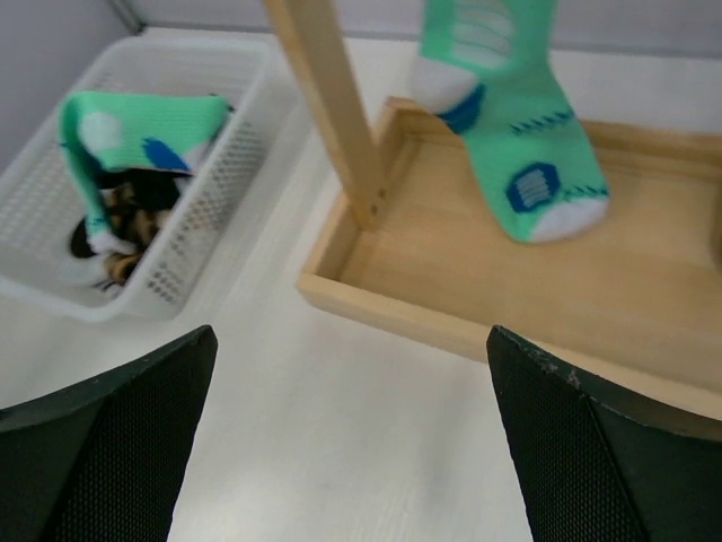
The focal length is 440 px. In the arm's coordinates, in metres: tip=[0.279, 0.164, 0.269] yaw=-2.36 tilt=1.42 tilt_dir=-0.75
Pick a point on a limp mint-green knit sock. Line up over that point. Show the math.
Limp mint-green knit sock: pixel (482, 76)
Spot straight below the gripper: (426, 454)
Error right in the image ≈ 0.076 m
Error up in the image ≈ 0.219 m
Image right, in the arm's axes = (cos(yaw), sin(yaw)) = (cos(-2.36), sin(-2.36)) = (-0.710, -0.704)
Image up, in the arm's axes = (-sin(yaw), cos(yaw)) = (0.704, -0.710)
Move = error right × image right + error up × image up = 0.076 × (-0.710, -0.704) + 0.219 × (0.704, -0.710) = (0.100, -0.209) m
New position = tip + move = (0.279, 0.164) + (0.100, -0.209) = (0.379, -0.045) m
Length of the move = √(0.100² + (-0.209)²) = 0.232 m
Lined up before moving (within 0.02 m)? 0.232 ≥ 0.02, so no
